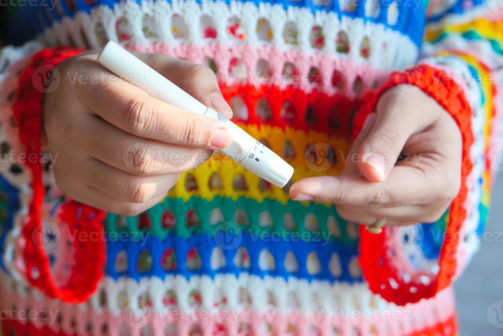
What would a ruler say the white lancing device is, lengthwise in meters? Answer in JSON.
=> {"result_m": 0.110}
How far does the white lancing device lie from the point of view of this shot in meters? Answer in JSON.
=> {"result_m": 0.247}
